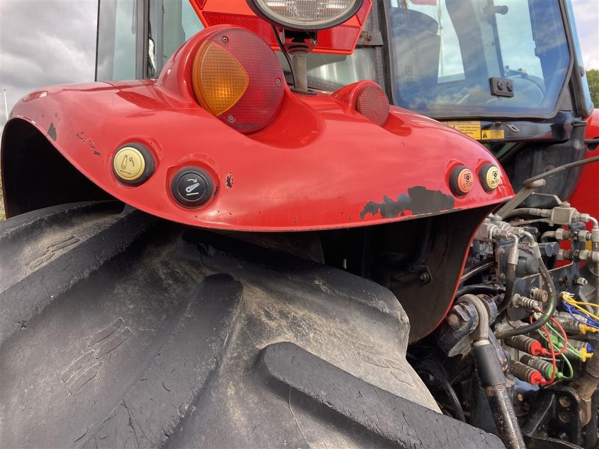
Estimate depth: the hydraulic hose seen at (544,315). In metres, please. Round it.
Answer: 1.27
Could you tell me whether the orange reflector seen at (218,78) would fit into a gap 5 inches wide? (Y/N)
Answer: Y.
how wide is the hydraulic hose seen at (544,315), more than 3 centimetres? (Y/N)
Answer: N.
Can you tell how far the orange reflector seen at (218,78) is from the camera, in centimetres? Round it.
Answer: 78
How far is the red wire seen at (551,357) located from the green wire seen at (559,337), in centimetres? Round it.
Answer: 11
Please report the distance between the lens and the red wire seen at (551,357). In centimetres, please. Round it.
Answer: 136
